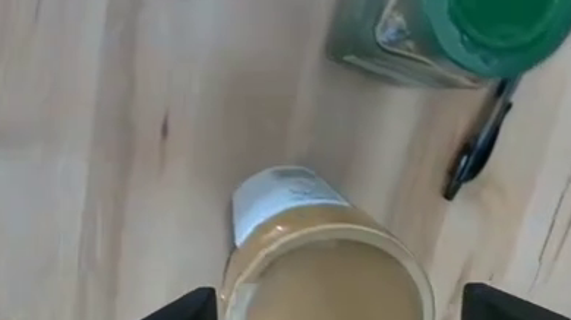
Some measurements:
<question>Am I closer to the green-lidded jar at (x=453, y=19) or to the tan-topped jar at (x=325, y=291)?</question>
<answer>The tan-topped jar</answer>
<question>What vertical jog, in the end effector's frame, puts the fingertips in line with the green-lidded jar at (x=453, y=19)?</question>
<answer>6.2 cm up</answer>
